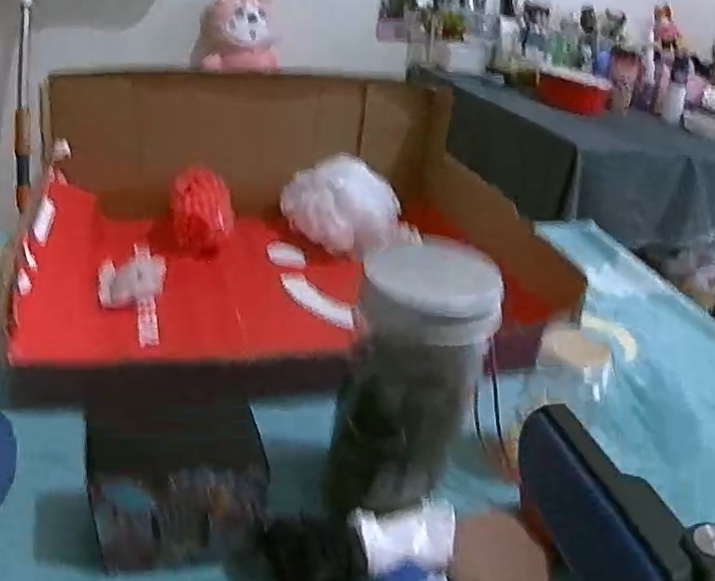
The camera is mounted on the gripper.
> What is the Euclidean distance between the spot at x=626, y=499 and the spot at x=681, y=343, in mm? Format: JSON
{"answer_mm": 447}
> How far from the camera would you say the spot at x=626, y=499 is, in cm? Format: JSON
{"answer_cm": 8}
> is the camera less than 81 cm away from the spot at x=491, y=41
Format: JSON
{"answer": false}
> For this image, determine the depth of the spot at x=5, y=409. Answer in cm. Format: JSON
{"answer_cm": 29}
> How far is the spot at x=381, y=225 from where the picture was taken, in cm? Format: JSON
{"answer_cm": 51}
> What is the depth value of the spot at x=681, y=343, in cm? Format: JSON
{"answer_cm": 46}
